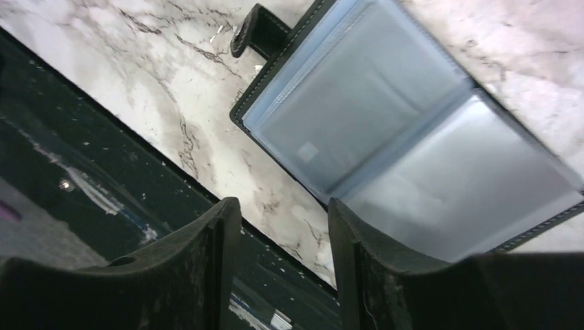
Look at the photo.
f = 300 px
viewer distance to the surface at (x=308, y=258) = 0.202 meters
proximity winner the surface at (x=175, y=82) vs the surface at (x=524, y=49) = the surface at (x=524, y=49)
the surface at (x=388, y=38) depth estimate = 0.145 meters
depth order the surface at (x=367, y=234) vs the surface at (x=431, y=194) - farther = the surface at (x=431, y=194)
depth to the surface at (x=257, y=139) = 0.169 meters
